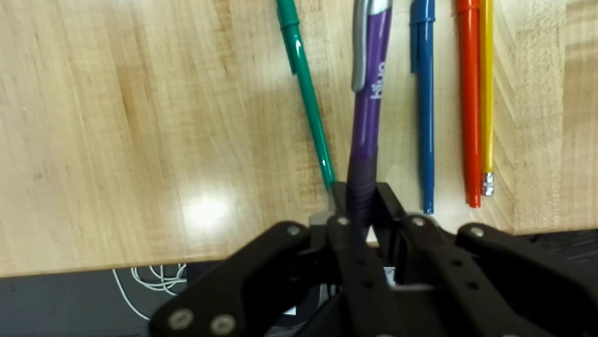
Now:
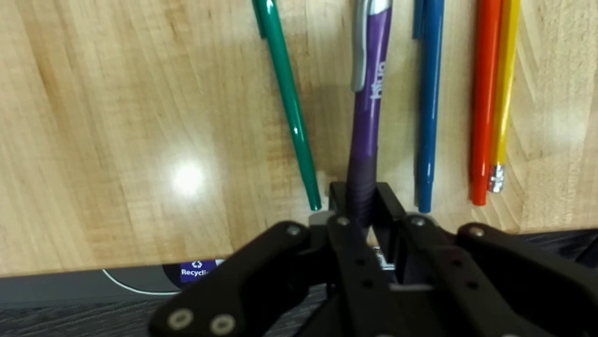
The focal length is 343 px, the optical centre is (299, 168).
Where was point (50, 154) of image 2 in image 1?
[125, 166]
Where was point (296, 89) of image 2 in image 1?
[319, 113]
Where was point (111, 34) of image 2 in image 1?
[179, 74]
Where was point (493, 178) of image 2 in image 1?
[485, 183]
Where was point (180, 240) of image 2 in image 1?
[223, 238]
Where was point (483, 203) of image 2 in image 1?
[478, 206]
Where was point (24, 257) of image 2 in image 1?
[96, 253]
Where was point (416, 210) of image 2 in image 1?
[418, 212]
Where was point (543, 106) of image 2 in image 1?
[522, 123]
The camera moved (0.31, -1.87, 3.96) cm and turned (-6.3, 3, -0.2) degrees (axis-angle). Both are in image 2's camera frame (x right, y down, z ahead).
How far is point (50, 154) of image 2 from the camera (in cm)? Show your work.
Match in image 1: (125, 166)
Lens distortion: small
Corrected for the turn = (125, 166) rotated by (6.3, -3, 0.2) degrees = (101, 127)
Shift in x = 101 - 50 = 51 px
Pixels from centre = 101 - 299 = -198 px
Depth = (focal length * move right - pixels from centre * move ahead) / shift = (343 * 0.31 - (-198) * 3.96) / 51 = (106.33 - (-784.08)) / 51 = 890.41 / 51 = 17.5 cm
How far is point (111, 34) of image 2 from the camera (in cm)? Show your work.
Match in image 1: (179, 74)
Lens distortion: small
Corrected for the turn = (179, 74) rotated by (6.3, -3, 0.2) degrees = (154, 29)
Shift in x = 154 - 111 = 43 px
Pixels from centre = 154 - 299 = -145 px
Depth = (focal length * move right - pixels from centre * move ahead) / shift = (343 * 0.31 - (-145) * 3.96) / 43 = (106.33 - (-574.2)) / 43 = 680.53 / 43 = 15.8 cm
